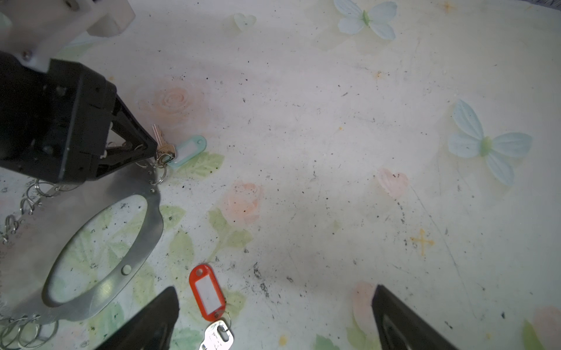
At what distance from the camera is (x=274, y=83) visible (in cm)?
26.3

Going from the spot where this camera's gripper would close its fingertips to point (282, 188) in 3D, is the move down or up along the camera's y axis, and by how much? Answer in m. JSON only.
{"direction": "up", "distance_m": 0.047}

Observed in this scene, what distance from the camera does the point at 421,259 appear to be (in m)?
0.208

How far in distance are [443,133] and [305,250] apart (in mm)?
231

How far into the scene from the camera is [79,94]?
0.116 meters

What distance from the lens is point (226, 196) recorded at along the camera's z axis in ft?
0.709

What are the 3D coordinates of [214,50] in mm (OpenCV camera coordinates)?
(-84, -177, 274)

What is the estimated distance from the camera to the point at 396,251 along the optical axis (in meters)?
0.209

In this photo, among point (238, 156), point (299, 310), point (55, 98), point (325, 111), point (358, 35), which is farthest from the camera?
point (358, 35)

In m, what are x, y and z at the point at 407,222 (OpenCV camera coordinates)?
(0.147, 0.039, 0.219)

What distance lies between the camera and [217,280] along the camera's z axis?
0.631 ft

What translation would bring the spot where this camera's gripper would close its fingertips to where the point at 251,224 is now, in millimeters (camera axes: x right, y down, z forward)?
(-23, -11, 115)

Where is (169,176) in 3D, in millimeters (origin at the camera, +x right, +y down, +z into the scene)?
(-117, -9, 219)

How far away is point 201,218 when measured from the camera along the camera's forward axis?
20.8 cm

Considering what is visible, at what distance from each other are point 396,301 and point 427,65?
341 millimetres

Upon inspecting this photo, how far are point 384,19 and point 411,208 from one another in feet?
0.930

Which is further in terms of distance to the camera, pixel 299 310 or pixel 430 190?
pixel 430 190

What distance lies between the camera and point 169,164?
22.3 cm

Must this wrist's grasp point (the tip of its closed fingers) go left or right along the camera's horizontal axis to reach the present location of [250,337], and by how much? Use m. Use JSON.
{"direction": "left", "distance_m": 0.021}

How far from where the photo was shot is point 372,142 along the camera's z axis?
0.245m

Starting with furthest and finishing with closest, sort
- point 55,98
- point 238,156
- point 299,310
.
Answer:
point 238,156 → point 299,310 → point 55,98

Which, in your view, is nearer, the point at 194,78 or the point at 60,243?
the point at 60,243

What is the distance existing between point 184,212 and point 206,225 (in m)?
0.027

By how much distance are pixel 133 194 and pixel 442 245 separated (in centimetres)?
33.9

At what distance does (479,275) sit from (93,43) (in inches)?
21.18

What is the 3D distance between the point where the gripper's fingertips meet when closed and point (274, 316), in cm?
11.3
